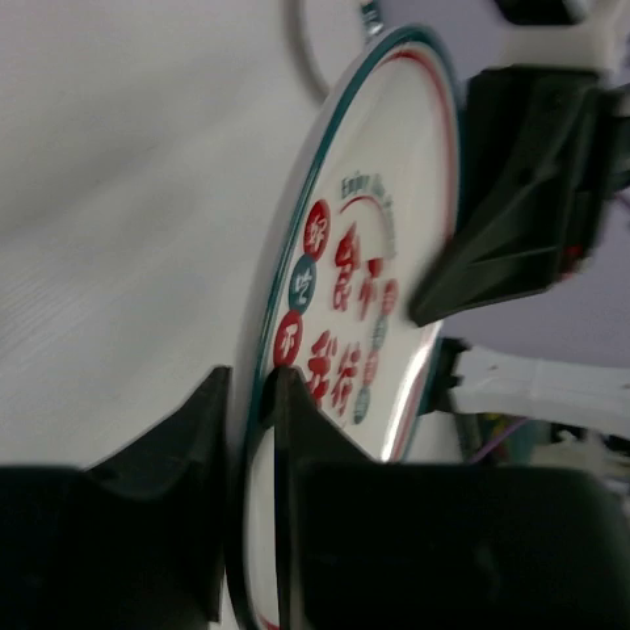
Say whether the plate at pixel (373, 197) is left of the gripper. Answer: no
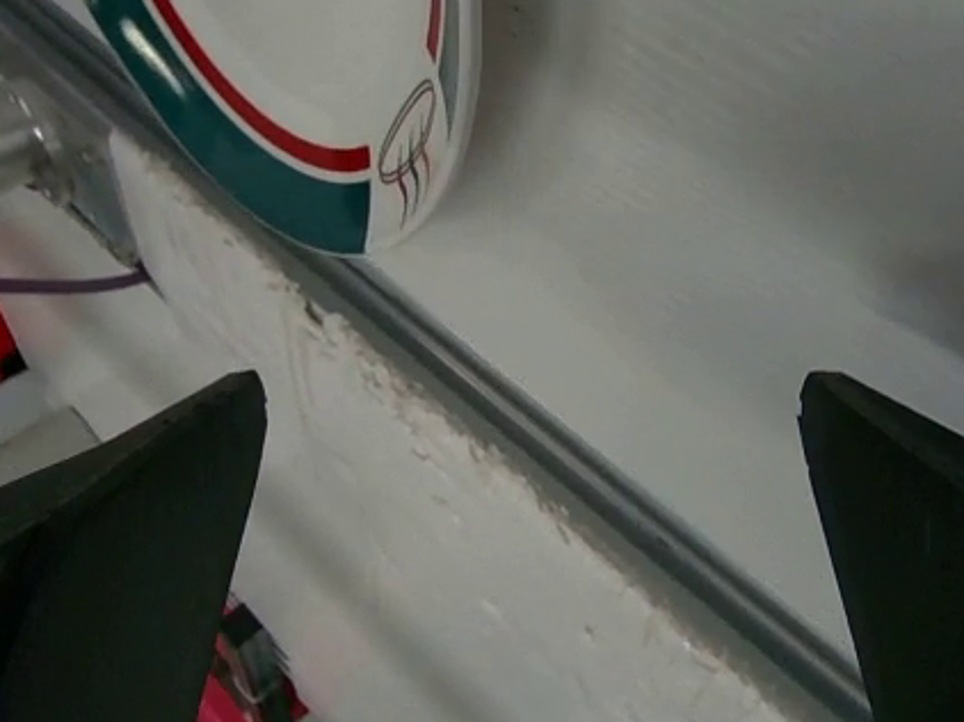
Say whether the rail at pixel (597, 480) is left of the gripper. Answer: no
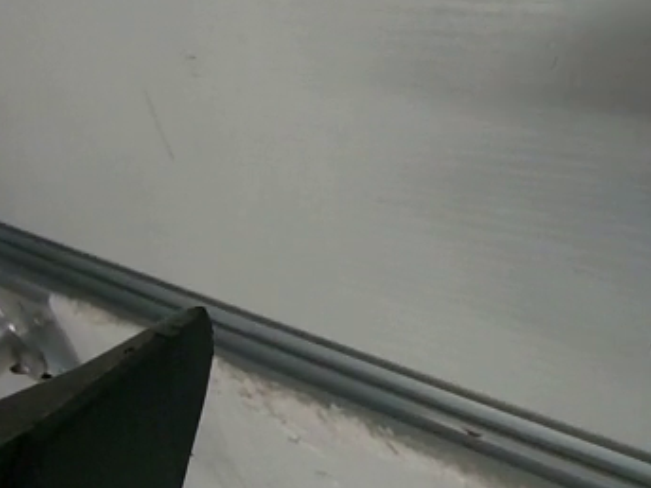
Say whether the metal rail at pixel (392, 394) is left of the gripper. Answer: yes
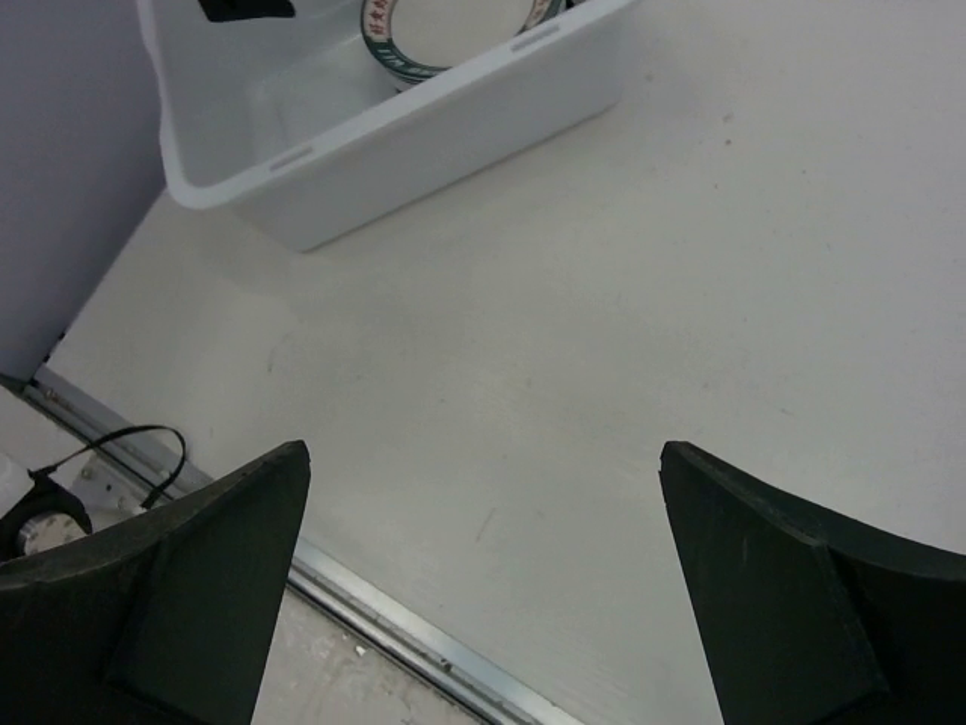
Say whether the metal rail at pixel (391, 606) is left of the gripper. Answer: yes
